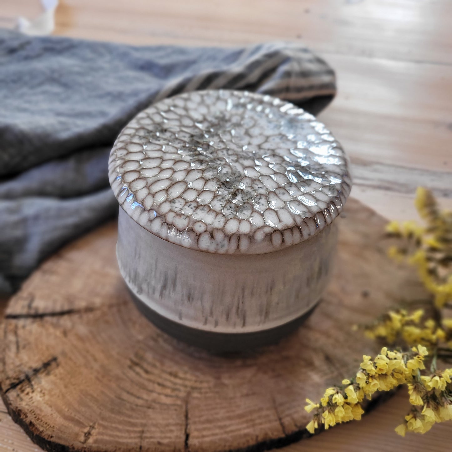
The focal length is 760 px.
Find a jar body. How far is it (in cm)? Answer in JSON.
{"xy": [223, 286], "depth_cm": 35.1}
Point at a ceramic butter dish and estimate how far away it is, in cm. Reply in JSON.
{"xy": [226, 215], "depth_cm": 33.6}
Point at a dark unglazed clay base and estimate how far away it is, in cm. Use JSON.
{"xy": [219, 338], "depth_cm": 37.6}
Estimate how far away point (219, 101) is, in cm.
40.5
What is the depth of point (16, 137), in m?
0.48
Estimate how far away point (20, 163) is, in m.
0.49
